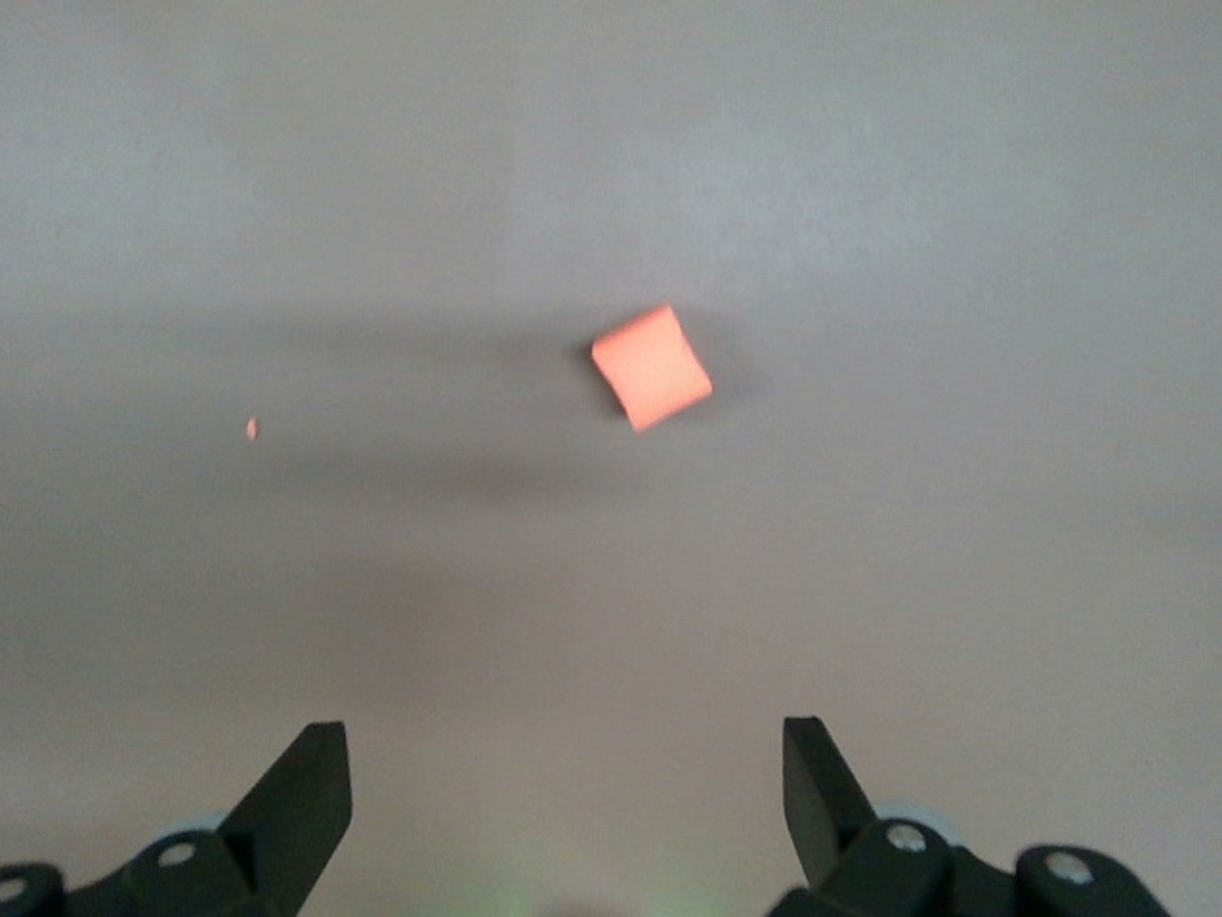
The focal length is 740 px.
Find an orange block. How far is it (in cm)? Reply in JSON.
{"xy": [650, 369], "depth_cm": 52.5}
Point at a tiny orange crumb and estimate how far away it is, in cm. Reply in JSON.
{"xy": [251, 430], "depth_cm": 56.4}
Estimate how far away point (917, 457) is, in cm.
55.6
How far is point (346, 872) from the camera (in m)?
0.673
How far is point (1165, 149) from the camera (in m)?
0.493
